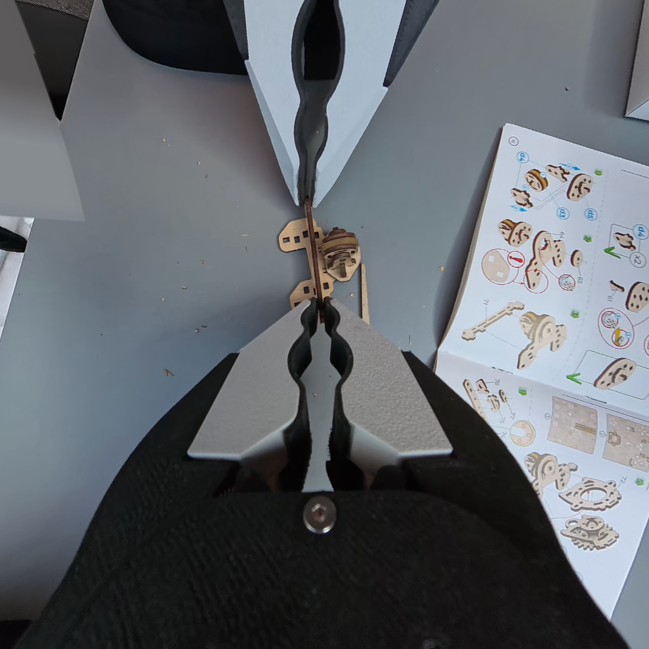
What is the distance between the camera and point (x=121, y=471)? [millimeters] 62 millimeters or so.
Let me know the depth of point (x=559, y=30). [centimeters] That's 17.9 centimeters.
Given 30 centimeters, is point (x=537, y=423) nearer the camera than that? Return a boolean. True
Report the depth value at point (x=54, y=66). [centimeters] 28.2 centimeters or so.
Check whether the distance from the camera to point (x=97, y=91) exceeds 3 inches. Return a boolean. True
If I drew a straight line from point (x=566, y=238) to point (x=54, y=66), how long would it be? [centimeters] About 49.2 centimeters, straight-line.
